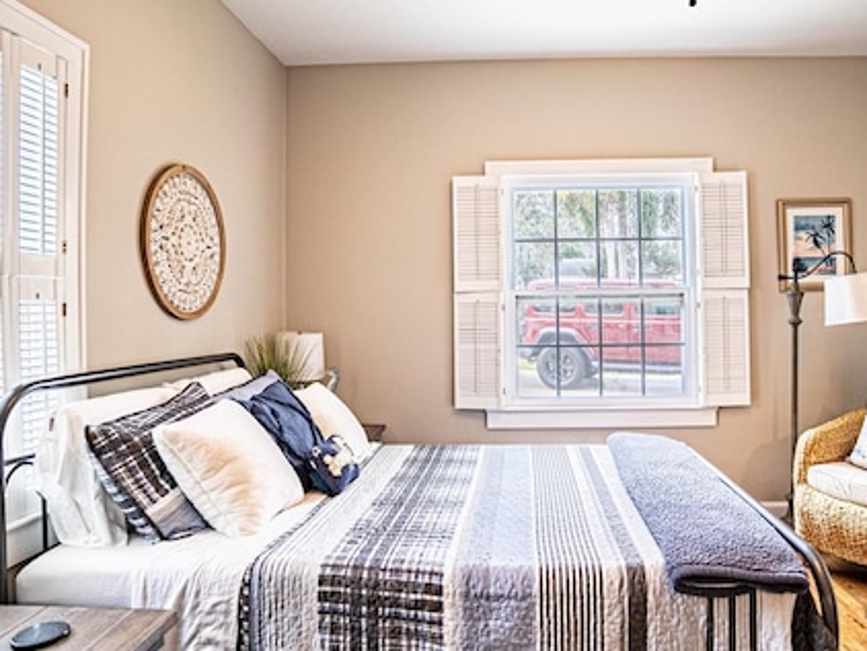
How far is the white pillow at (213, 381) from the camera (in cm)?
257.7
